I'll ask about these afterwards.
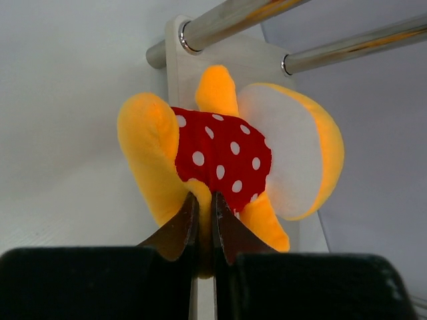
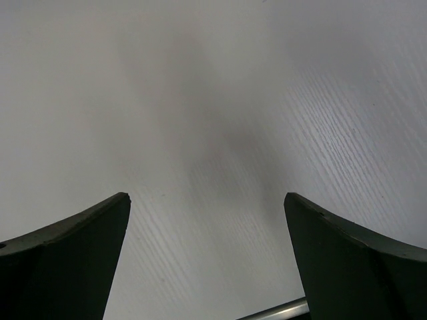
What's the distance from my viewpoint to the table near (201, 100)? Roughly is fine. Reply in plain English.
About 216 mm from the camera.

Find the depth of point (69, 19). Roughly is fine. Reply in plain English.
Depth: 231 mm.

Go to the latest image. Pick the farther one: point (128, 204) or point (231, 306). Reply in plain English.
Farther: point (231, 306)

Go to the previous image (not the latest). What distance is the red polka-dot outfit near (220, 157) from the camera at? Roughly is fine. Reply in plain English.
Roughly 158 mm.

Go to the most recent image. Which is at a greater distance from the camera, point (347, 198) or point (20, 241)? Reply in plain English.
Point (347, 198) sits farther back.

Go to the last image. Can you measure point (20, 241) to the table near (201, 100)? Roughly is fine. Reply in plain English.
roughly 163 mm

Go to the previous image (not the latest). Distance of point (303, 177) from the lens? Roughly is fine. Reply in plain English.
I'd estimate 186 mm.

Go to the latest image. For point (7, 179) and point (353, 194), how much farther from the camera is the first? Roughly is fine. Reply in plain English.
65 mm.

